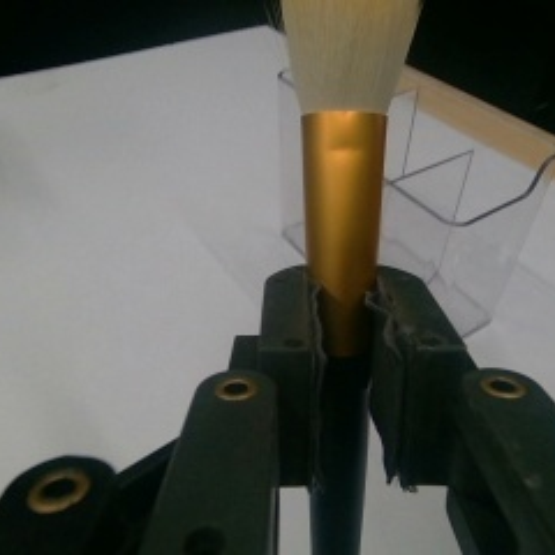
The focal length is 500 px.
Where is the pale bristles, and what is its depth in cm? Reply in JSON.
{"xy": [345, 45], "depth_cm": 7.7}
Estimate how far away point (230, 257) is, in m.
0.306
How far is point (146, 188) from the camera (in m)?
0.359
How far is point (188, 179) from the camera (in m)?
0.367
